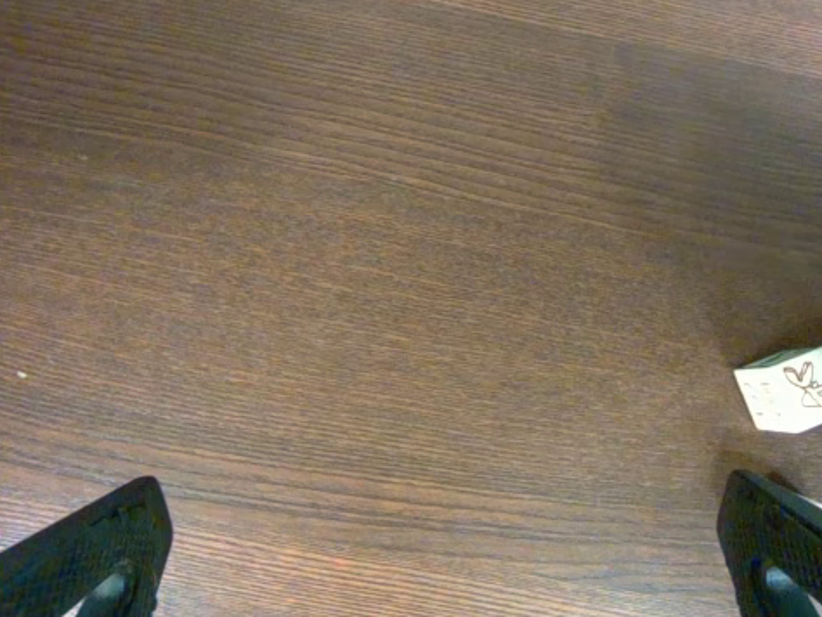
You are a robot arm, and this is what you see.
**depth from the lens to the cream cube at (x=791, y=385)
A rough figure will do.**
Around 24 centimetres.

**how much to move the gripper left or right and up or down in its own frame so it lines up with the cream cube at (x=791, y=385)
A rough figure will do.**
It's 15 centimetres to the right and 7 centimetres down.

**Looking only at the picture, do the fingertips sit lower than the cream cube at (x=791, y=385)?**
Yes.

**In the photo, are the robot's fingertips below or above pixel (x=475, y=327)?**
In the photo, the robot's fingertips are below pixel (x=475, y=327).

